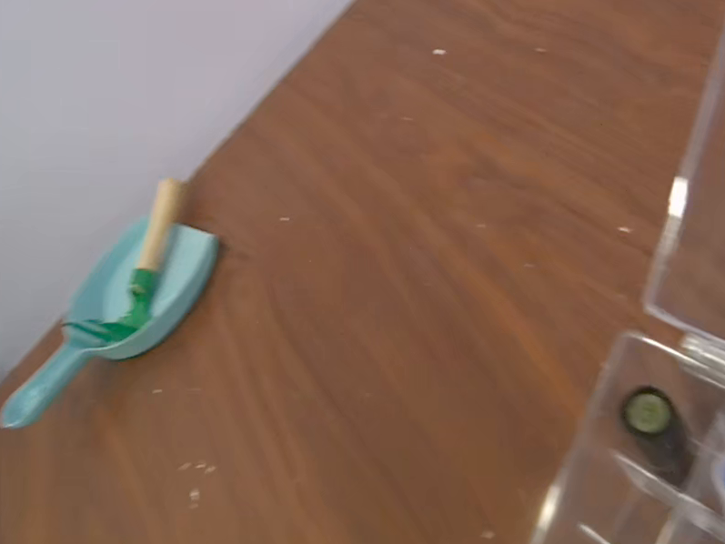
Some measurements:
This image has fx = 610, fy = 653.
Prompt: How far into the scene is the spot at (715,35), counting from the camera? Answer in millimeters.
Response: Close to 371 millimeters.

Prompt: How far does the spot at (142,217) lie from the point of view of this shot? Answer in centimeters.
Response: 61.8 centimeters or so.

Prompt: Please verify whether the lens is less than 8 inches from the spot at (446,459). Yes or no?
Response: no

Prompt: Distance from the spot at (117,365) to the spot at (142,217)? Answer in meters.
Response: roughly 0.144 meters

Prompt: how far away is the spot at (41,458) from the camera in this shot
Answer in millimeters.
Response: 538 millimeters, roughly.

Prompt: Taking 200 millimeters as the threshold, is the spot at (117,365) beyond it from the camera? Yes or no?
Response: yes

